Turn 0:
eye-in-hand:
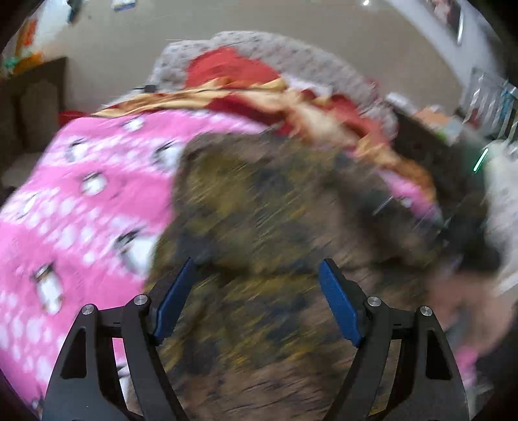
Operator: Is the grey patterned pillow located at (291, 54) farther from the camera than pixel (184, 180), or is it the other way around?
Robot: grey patterned pillow located at (291, 54)
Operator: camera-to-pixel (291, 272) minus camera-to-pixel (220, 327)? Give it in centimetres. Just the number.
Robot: 5.3
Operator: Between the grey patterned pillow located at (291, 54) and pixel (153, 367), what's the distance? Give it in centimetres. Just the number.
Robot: 102.6
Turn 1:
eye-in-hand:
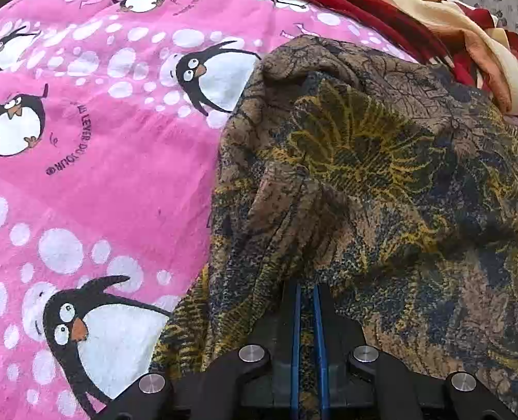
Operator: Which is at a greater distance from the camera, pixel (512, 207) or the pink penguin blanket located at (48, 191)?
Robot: pixel (512, 207)
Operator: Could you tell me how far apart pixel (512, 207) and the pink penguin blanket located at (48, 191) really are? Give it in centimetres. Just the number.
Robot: 23.6
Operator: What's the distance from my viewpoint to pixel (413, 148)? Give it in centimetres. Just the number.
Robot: 14.0
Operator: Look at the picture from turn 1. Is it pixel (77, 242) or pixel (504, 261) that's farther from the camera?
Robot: pixel (504, 261)
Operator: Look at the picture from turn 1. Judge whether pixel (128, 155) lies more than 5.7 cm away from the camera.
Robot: yes
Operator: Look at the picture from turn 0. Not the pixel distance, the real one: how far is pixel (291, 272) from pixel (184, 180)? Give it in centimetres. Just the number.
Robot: 15.4
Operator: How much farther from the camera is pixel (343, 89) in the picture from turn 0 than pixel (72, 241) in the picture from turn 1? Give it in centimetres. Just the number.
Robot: 69.1
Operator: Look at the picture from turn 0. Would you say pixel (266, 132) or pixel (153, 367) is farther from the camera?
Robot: pixel (266, 132)
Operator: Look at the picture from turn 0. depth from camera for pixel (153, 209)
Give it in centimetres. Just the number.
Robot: 20.1
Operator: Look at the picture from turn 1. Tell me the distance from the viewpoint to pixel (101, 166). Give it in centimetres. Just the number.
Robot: 12.3
